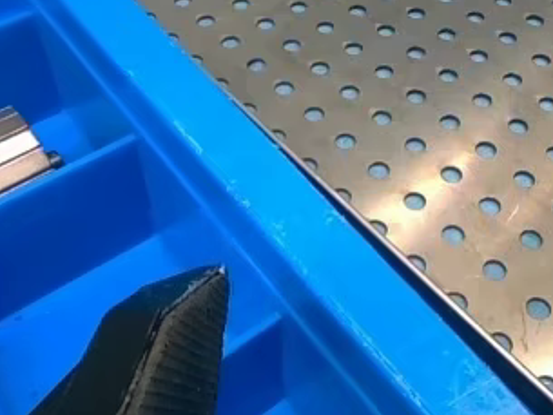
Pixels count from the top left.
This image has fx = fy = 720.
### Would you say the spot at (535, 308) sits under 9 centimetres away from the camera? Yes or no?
No

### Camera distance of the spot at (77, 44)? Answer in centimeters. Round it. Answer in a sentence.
The spot at (77, 44) appears at a camera distance of 18 centimetres.

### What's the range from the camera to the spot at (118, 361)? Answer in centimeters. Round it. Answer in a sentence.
The camera's distance to the spot at (118, 361) comes out to 8 centimetres.

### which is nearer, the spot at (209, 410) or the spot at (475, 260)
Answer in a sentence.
Of the spot at (209, 410) and the spot at (475, 260), the camera is closer to the spot at (209, 410).

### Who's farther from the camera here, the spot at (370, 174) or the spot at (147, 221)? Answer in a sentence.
Between the spot at (370, 174) and the spot at (147, 221), the greater distance from the camera belongs to the spot at (370, 174).

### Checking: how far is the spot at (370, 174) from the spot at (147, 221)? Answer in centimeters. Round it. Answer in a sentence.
The distance separating the spot at (370, 174) and the spot at (147, 221) is roughly 8 centimetres.

